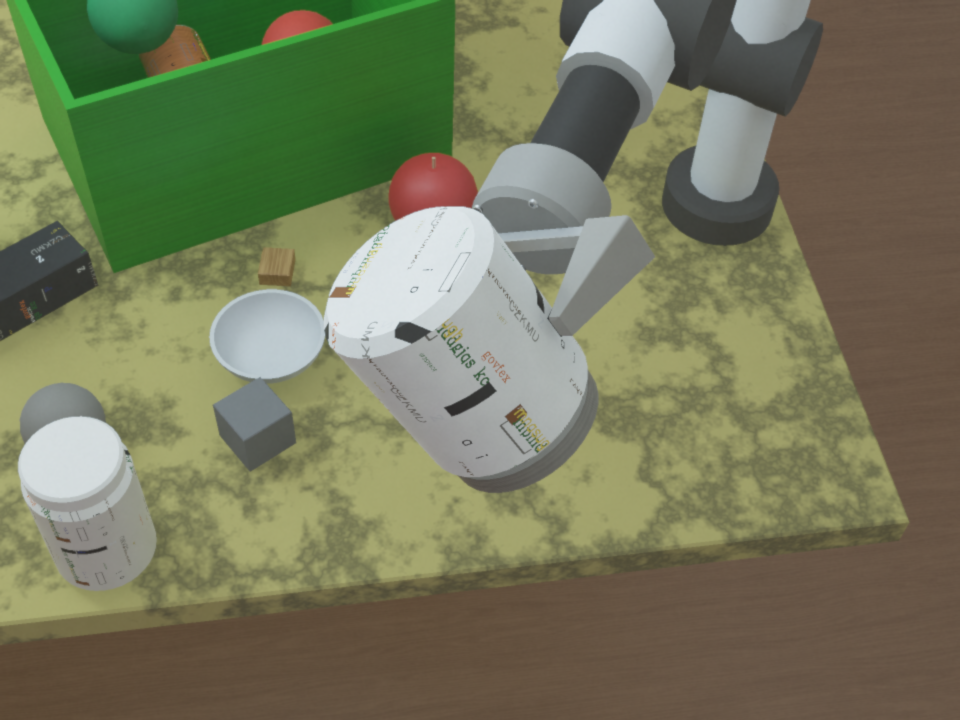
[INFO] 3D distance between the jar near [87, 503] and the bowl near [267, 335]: 24.8 centimeters
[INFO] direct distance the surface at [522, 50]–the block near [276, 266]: 35.1 centimeters
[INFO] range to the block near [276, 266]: 101.8 centimeters
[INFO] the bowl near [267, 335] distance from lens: 98.9 centimeters
